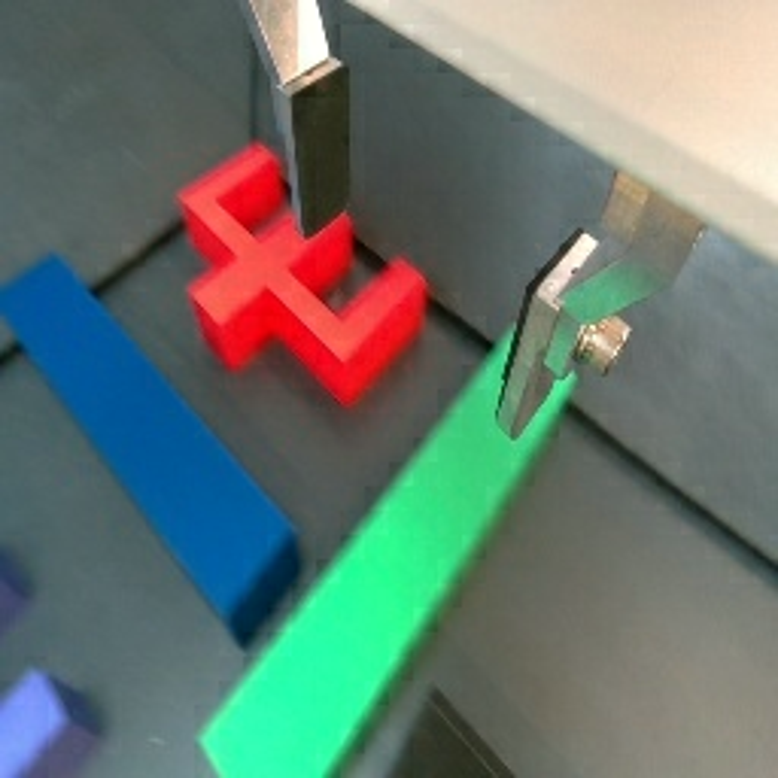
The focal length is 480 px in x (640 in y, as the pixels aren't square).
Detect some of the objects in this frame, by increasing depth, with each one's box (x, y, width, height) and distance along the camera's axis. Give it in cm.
- green rectangular block: [201, 337, 373, 441]; 16.5 cm
- purple block: [0, 672, 97, 106]; 16.6 cm
- blue rectangular block: [0, 255, 298, 386]; 19.2 cm
- red plastic block: [179, 146, 246, 258]; 27.4 cm

